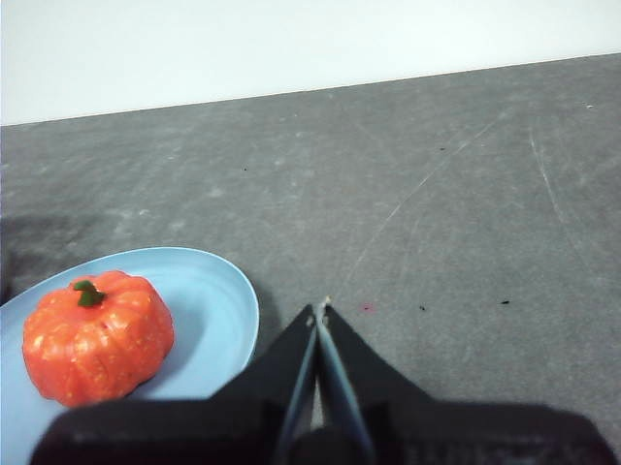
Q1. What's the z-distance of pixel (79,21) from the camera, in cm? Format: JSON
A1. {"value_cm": 68.8}

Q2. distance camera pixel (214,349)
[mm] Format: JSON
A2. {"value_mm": 281}

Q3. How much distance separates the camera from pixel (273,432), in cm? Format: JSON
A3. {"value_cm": 6.5}

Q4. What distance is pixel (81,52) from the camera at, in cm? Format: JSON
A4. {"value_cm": 71.5}

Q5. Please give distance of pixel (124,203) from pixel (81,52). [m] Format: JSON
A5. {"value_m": 0.399}

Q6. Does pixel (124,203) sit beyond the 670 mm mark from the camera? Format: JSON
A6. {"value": false}

